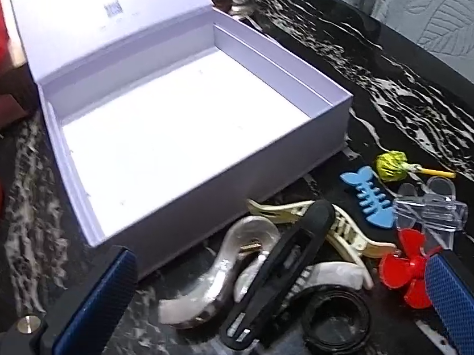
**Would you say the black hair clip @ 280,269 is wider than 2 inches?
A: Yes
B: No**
B: No

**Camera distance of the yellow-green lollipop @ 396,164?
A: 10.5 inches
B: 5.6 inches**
A: 10.5 inches

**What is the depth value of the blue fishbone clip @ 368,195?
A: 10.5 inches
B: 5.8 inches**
A: 10.5 inches

